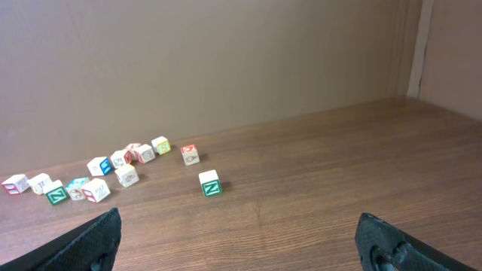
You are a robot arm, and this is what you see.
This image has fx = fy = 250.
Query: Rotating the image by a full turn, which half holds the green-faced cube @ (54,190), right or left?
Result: left
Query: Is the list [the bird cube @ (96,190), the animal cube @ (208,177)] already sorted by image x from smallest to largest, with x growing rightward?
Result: yes
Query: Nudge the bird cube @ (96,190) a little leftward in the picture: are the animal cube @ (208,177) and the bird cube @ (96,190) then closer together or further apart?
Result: further apart
